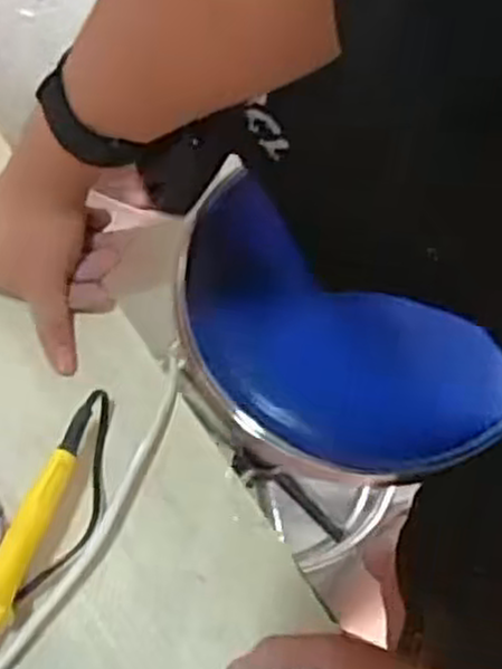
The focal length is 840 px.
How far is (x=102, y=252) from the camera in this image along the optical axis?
55.4 cm

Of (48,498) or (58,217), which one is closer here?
(48,498)

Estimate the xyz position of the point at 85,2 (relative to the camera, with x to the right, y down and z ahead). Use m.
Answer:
(-0.313, -0.600, 1.629)

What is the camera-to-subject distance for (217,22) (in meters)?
0.379

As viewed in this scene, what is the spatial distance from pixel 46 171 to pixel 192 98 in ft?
0.422

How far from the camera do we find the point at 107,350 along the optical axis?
0.565 metres

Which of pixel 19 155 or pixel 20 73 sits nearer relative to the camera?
pixel 19 155

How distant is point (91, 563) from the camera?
19.04 inches

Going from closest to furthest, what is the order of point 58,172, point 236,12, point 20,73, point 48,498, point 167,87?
point 236,12
point 167,87
point 48,498
point 58,172
point 20,73

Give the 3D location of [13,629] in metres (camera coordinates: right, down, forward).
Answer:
(-0.137, 0.170, 0.457)

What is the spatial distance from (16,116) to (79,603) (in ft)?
3.802

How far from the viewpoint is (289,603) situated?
0.503 metres

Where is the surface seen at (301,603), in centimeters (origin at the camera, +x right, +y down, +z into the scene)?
(3.0, 16.4, 50.6)

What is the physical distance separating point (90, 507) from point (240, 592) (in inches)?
4.15

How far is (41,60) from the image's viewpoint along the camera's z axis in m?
1.546

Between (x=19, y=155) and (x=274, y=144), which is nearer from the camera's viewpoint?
(x=19, y=155)

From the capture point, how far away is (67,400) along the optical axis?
538 mm

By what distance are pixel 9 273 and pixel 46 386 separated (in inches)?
3.05

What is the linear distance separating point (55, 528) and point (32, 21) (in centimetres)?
130.7

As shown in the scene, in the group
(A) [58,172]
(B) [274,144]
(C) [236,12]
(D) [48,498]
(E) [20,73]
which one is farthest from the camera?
(E) [20,73]

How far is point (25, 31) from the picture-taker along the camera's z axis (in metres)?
1.563

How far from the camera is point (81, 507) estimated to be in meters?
0.502

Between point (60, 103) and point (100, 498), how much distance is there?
226 mm
